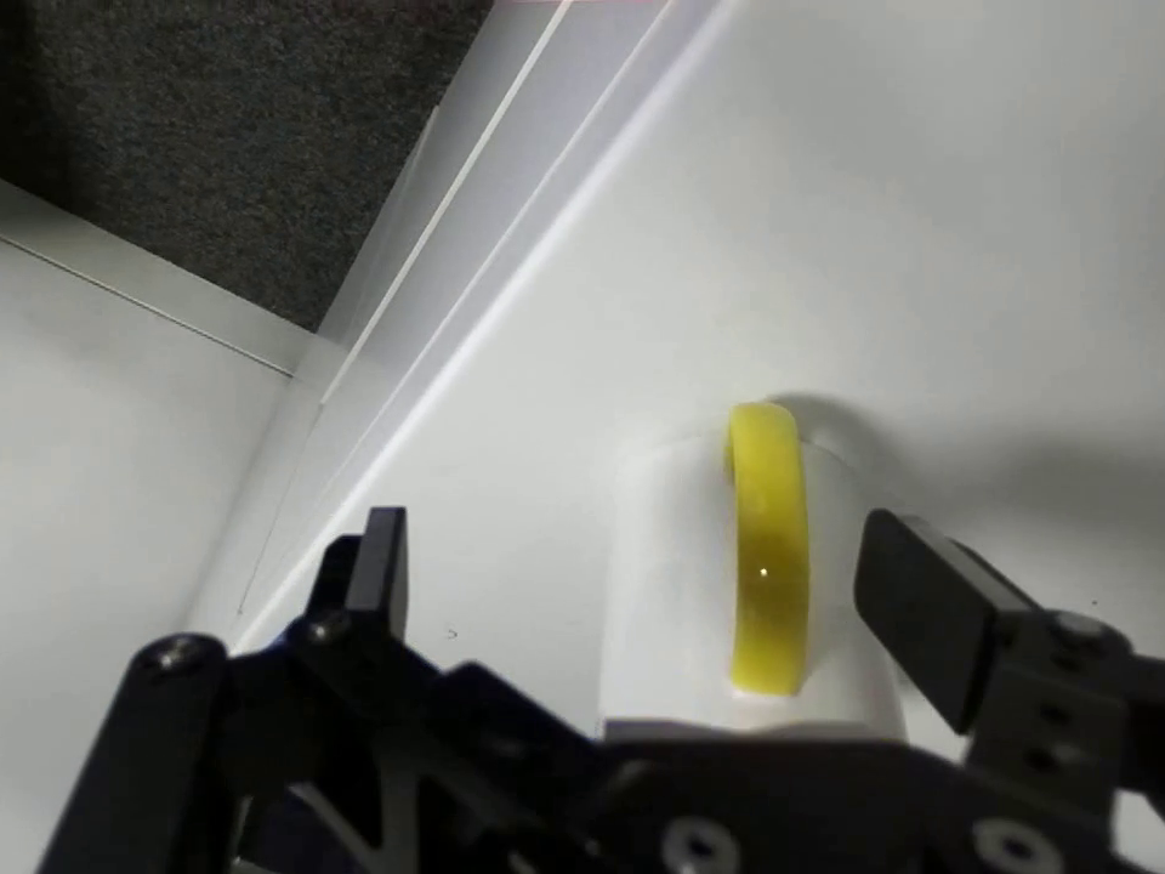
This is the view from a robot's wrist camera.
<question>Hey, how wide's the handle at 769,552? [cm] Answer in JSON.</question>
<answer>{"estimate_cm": 1.5}</answer>
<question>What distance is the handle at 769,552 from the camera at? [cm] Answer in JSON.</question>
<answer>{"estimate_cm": 18.3}</answer>
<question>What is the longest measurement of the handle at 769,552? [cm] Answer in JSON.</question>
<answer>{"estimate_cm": 7.3}</answer>
